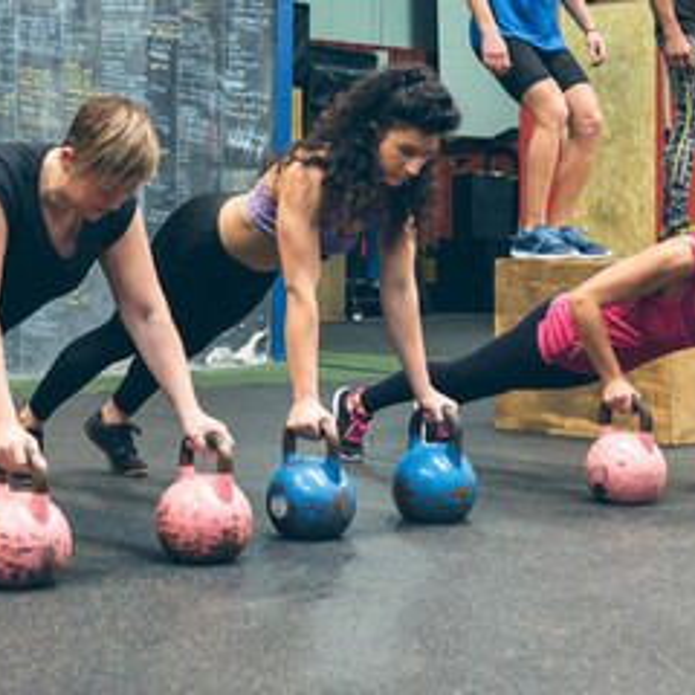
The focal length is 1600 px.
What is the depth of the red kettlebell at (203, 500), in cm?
264.1
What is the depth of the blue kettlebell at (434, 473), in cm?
310.2
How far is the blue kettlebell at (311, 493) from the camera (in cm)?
289.5
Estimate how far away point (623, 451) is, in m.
3.344
